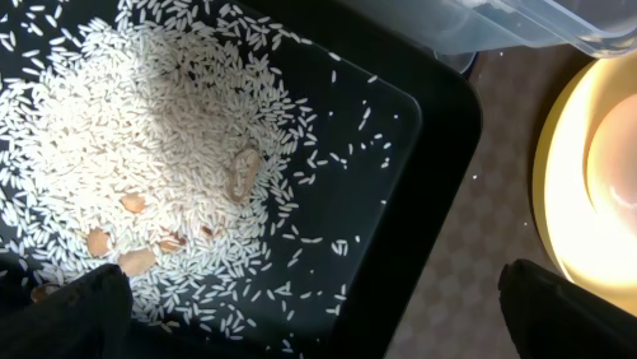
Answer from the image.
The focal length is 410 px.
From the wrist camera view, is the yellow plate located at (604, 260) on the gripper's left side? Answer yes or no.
no
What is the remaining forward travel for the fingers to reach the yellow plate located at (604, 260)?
around 14.3 cm
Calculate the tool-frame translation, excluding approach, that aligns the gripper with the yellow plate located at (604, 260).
right: 19.9 cm, then down: 12.4 cm
